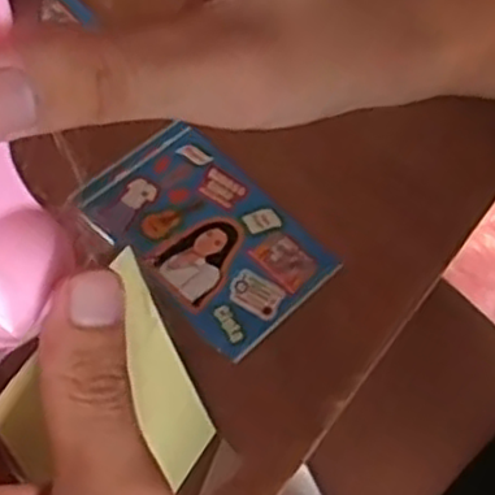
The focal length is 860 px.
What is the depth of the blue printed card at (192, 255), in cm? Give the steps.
Edge pixels: (125, 155), (288, 317)
Actual span ~ 9.5 cm
Apparent span = sqrt((288 - 125)**2 + (317 - 155)**2) = 230 px
Depth = focal length * actual span / apparent span = 860 * 9.5 / 230 = 35.5 cm
